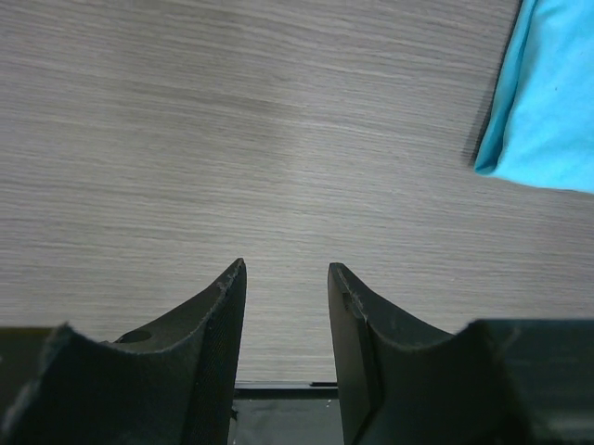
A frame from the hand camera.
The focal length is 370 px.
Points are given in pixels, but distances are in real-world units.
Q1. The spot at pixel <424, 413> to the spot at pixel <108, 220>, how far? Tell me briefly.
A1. Around 241 mm.

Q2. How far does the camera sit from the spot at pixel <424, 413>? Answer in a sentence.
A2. That's 52 mm.

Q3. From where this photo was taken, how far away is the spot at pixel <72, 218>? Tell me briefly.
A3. Around 238 mm.

